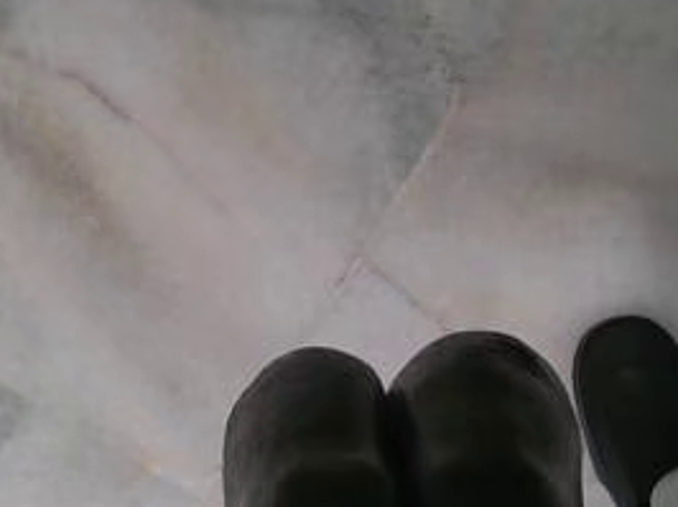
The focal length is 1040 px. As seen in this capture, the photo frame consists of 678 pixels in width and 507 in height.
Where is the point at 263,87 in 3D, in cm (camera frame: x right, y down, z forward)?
(-4.4, -9.6, 62.1)

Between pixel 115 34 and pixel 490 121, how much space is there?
228 millimetres

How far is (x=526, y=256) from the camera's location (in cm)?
59.9

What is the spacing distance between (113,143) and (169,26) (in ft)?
0.252

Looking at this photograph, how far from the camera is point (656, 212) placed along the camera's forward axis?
1.933 feet

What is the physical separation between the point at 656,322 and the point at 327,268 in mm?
189

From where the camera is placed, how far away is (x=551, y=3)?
1.959 ft

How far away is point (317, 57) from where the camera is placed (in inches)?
24.26

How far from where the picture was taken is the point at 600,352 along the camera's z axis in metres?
0.577

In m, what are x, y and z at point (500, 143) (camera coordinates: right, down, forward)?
(0.091, -0.061, 0.601)

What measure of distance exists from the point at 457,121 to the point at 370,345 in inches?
5.43

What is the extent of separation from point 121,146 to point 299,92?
0.113 m

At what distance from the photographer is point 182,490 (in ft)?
2.064

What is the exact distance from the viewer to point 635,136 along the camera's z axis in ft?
1.939

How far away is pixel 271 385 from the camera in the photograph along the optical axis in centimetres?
9.3

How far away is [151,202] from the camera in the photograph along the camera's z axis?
631 millimetres

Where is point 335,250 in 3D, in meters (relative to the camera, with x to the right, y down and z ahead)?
(-0.002, -0.001, 0.615)

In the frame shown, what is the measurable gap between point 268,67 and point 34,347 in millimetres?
224
